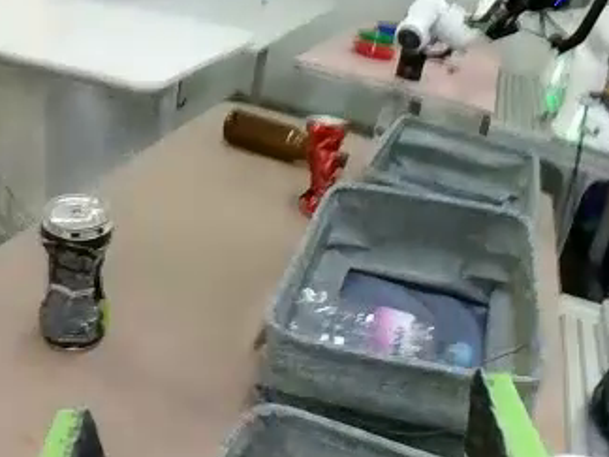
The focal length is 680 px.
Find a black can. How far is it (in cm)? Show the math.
Pixel: (76, 269)
Edge pixels: (76, 194), (76, 348)
Size in pixels = 348 - 194 = 154 px
True size ~ 13.2 cm
Distance from the camera = focal length * true size / size in pixels = 680 * 13.2 / 154 = 58.3 cm
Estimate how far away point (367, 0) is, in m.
3.335
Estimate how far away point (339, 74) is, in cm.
193.0
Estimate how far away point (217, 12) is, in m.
2.359
